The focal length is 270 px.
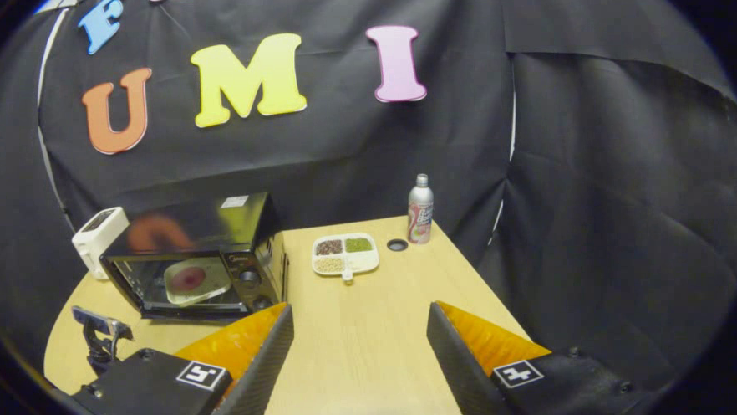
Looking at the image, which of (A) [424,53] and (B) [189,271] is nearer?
(B) [189,271]

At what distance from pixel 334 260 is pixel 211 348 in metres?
0.526

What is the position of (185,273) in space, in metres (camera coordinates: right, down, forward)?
(-0.404, 0.167, 0.470)

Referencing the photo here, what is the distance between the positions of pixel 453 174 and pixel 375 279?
0.528 metres

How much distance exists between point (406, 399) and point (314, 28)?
997 millimetres

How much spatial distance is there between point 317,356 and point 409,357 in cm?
15.1

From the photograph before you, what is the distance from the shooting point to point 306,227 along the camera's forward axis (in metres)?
0.842

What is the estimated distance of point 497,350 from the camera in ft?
0.283

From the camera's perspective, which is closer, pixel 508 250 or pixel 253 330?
pixel 253 330

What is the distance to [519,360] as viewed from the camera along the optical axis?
7.5 cm

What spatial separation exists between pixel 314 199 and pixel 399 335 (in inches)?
21.22

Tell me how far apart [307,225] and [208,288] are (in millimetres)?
435

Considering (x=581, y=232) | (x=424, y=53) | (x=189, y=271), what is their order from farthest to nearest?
(x=424, y=53)
(x=581, y=232)
(x=189, y=271)

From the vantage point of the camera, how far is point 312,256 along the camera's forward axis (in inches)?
24.60

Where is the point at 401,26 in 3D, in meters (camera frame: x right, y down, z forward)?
(0.113, -0.643, 0.648)

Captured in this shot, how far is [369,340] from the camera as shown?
0.404 m

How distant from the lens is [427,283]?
539 mm

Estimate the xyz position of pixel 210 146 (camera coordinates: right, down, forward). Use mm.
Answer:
(-465, -203, 666)

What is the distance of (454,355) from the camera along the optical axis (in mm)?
95

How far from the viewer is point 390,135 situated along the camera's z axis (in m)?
0.786

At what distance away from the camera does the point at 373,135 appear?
776 mm

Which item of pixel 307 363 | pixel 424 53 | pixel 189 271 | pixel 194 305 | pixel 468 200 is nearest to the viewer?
pixel 307 363

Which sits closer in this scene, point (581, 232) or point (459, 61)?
point (581, 232)
